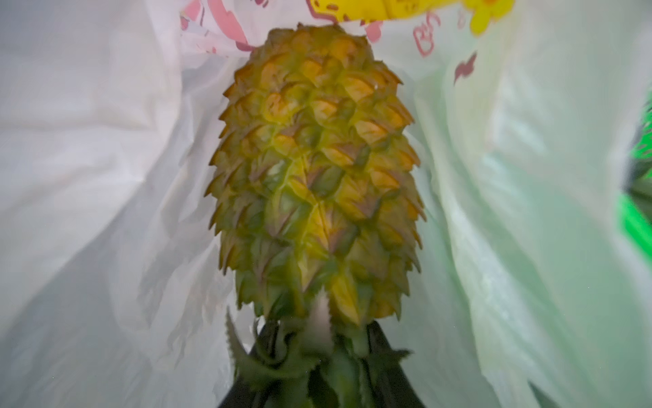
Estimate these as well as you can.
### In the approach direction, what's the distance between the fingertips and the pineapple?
~0.6 centimeters

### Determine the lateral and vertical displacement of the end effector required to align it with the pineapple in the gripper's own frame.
0.3 centimeters to the left and 5.8 centimeters up

